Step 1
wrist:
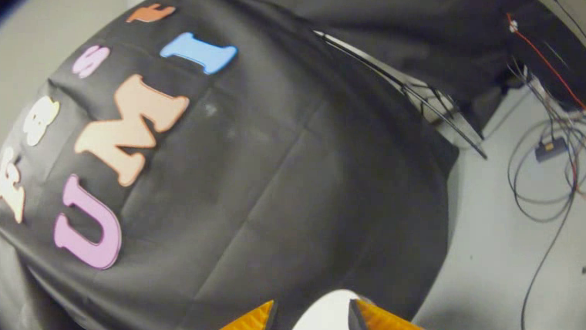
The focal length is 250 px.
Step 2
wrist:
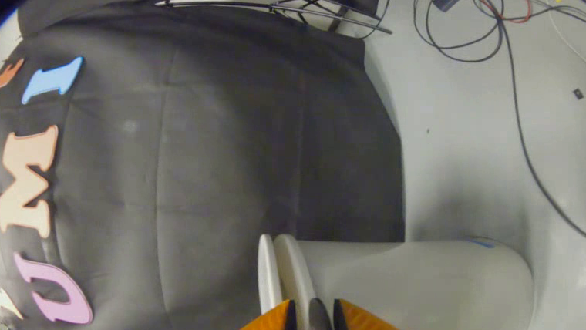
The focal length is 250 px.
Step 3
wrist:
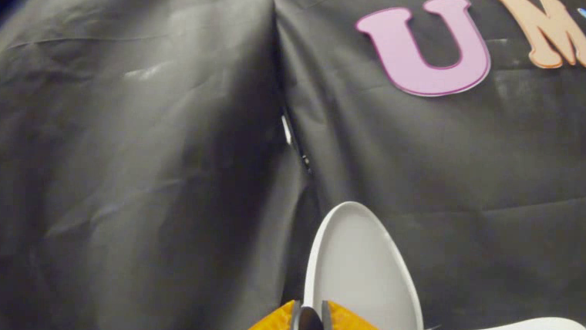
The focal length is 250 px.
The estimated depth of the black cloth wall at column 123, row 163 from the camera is 27.4 centimetres.
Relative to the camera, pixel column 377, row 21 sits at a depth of 52.4 centimetres.
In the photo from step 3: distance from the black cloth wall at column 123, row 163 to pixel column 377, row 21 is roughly 66.3 centimetres
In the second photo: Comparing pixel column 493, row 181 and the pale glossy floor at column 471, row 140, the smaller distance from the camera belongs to pixel column 493, row 181.
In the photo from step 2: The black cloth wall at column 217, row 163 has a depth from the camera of 52.7 centimetres.
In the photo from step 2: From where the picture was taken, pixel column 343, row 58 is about 66.4 centimetres away.
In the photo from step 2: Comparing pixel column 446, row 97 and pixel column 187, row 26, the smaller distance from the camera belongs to pixel column 446, row 97.
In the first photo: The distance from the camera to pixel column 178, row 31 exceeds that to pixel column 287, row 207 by 15.1 centimetres.
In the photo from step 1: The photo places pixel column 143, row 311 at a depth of 54.2 centimetres.
